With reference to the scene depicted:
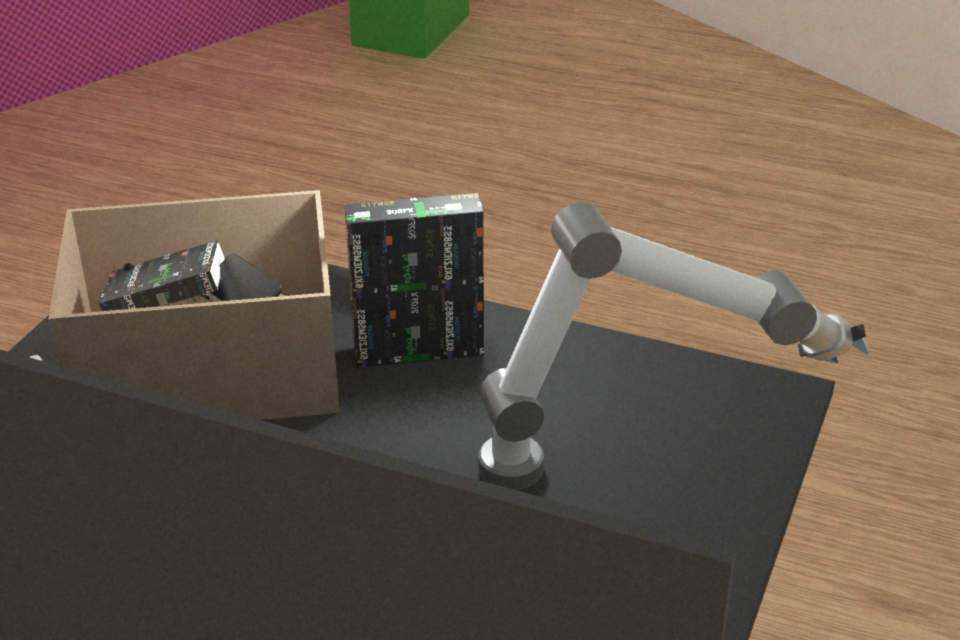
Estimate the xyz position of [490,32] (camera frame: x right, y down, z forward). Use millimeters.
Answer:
(39, -1075, 5485)

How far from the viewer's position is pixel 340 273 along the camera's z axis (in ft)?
8.427

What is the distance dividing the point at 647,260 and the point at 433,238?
413 mm

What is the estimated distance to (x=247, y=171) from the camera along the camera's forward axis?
465.5cm

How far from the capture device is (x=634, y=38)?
214.02 inches

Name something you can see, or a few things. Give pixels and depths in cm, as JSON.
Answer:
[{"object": "phone", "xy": [244, 281], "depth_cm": 222.2}, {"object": "box", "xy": [416, 279], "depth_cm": 226.7}]

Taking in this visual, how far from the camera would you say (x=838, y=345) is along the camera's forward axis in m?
2.104

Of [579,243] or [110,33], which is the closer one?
[579,243]

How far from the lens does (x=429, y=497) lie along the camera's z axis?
5.193ft

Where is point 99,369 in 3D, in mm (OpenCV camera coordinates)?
(-557, 73, 2148)

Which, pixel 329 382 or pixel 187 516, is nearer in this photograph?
pixel 187 516

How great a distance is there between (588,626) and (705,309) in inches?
98.81

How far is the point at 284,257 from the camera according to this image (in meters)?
2.426

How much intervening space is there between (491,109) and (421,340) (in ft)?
9.046

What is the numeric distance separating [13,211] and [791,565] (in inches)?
101.97

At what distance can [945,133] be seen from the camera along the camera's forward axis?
4.835m

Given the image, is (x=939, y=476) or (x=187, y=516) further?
(x=939, y=476)

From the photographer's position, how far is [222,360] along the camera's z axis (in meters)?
2.170
